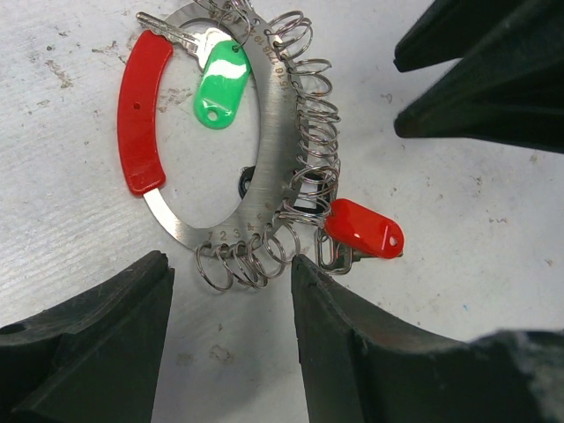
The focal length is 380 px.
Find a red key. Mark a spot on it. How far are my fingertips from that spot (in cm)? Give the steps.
Where the fingertips would meet: at (228, 259), depth ≈ 14.9 cm
Red key: at (357, 226), depth ≈ 19.4 cm
Ahead = object depth - fingertip depth = 19.4 - 14.9 = 4.5 cm
Right of the fingertips ≈ 6.4 cm
Down from the fingertips ≈ -1.1 cm
Distance = √(ahead² + right² + down²) = √(4.5² + 6.4² + (-1.1)²) = 7.9 cm
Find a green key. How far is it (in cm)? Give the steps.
Pixel: (226, 66)
Edge pixels: (203, 78), (243, 91)
Size in pixels = √((243 - 203)² + (91 - 78)²) = 42 px
Actual size ≈ 2.1 cm
Distance = focal length × actual size / size in pixels = 380 × 2.1 / 42 = 19.0 cm
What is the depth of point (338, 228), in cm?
19.3
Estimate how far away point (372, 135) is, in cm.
21.8
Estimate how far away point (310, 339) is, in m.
0.104
